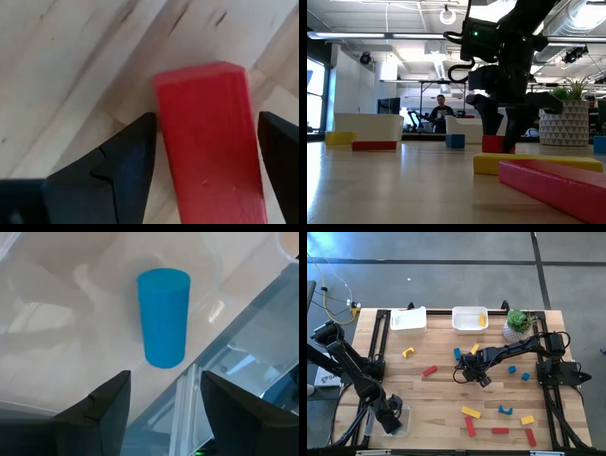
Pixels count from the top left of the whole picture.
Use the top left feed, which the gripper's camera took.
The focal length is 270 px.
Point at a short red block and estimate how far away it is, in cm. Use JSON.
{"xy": [203, 106], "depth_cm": 8.2}
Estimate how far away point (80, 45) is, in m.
0.100
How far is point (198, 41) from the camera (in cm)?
10.5
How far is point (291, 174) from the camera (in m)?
0.079
